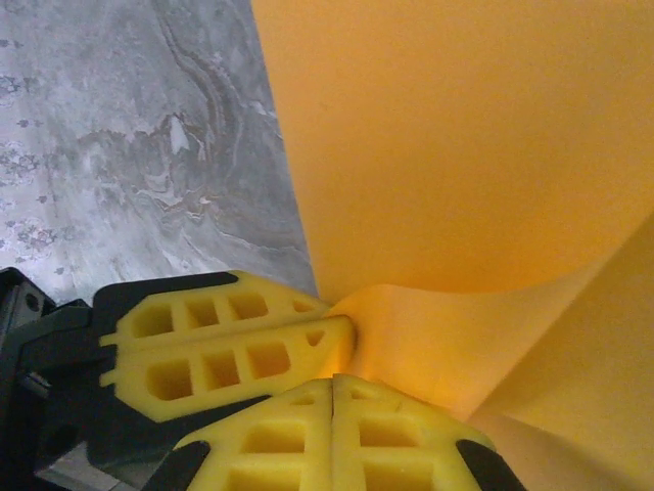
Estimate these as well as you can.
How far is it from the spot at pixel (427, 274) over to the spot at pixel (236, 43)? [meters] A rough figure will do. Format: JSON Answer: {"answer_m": 0.11}
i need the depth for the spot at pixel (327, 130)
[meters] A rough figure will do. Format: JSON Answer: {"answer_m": 0.11}
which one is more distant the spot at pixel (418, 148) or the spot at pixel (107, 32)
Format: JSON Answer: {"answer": "spot at pixel (107, 32)"}
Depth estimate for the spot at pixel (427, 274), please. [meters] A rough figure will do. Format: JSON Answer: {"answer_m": 0.10}
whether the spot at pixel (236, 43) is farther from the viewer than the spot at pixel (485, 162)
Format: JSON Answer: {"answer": true}
